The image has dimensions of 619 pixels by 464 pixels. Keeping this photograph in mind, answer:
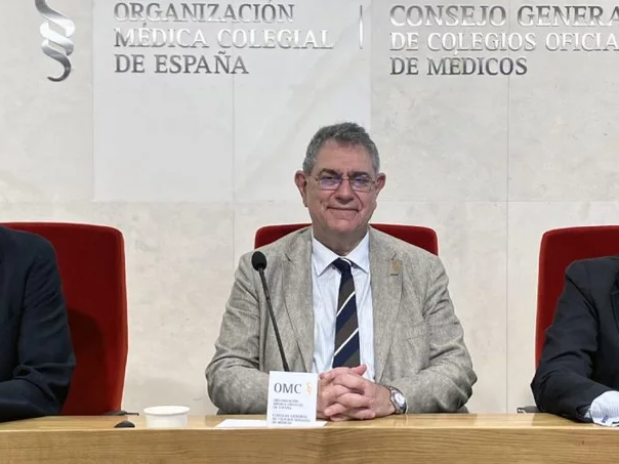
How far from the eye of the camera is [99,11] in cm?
383

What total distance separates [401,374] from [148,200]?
1672 millimetres

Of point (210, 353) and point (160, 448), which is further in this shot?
point (210, 353)

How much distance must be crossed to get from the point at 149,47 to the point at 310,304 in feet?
5.46

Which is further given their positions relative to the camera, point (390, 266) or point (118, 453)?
point (390, 266)

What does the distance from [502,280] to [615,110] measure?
2.70 feet

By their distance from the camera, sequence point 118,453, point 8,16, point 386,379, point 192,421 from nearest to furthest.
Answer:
1. point 118,453
2. point 192,421
3. point 386,379
4. point 8,16

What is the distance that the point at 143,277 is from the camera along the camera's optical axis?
3896 millimetres

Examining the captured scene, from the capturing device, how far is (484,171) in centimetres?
385

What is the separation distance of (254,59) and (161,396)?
143cm

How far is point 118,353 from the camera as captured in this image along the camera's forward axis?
2.84 meters

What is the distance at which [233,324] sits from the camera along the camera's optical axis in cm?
255

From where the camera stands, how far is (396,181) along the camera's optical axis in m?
3.86

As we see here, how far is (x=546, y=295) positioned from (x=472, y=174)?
104 centimetres

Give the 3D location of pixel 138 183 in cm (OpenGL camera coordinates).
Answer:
(-69, 19, -384)

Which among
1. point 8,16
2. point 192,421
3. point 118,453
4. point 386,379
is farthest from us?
point 8,16

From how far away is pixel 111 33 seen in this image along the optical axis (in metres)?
3.83

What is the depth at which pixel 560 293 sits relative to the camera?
291 cm

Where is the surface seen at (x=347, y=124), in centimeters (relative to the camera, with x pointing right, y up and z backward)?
(11, 31, -270)

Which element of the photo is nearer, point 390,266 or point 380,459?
point 380,459

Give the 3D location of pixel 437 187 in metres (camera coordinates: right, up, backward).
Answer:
(0.52, 0.18, -3.86)

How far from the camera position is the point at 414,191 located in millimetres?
3861

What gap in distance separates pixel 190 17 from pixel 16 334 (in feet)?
6.10
